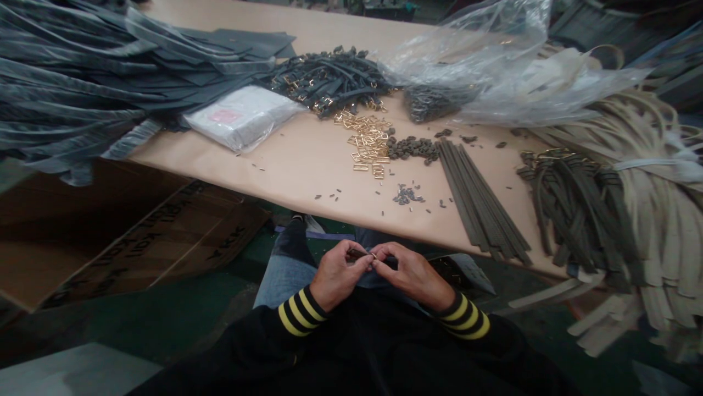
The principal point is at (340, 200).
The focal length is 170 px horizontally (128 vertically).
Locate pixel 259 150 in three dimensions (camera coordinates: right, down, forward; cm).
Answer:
(-17.6, -14.4, 37.7)

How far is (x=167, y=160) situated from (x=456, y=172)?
582 mm

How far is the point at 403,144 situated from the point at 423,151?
1.80 inches

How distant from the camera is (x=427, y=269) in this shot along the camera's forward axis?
8.58 inches

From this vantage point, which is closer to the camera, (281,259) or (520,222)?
(520,222)

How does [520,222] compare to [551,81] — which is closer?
[520,222]

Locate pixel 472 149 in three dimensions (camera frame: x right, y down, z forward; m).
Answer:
(0.298, -0.152, 0.394)

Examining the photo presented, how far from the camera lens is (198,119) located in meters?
0.36

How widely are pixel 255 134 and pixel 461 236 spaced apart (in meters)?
0.48

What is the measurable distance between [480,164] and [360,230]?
31.8cm

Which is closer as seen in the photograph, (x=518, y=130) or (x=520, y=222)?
(x=520, y=222)

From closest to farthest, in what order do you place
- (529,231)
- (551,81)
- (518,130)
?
(529,231), (551,81), (518,130)

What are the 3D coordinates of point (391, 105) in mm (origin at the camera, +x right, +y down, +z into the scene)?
(139, -345, 477)

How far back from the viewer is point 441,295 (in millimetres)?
199

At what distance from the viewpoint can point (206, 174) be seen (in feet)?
1.13

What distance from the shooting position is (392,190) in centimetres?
33.1

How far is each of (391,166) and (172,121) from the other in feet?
1.66

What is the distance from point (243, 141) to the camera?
367 mm

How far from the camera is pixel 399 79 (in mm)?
461

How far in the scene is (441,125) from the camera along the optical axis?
0.43 m

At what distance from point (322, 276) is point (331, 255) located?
0.04 m

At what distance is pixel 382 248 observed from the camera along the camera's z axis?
27.3cm

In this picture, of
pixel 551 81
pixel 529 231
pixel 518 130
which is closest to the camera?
pixel 529 231
